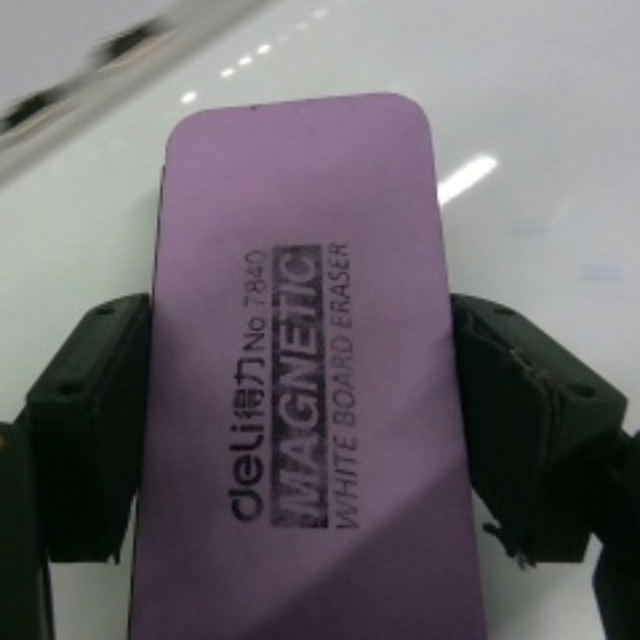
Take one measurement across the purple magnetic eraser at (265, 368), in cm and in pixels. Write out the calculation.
Real size ≈ 4.3 cm
Edge pixels: (153, 368), (454, 368)
Size in the image = 454 - 153 = 301 px
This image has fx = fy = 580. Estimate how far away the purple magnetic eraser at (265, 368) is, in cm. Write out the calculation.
Depth = focal length * real size / size in the image = 580 * 4.3 / 301 = 8.3 cm
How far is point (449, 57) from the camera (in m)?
0.142
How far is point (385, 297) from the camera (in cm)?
8.4
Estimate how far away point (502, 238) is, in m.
0.124
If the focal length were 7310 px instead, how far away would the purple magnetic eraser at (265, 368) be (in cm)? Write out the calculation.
Depth = focal length * real size / size in the image = 7310 * 4.3 / 301 = 104.4 cm
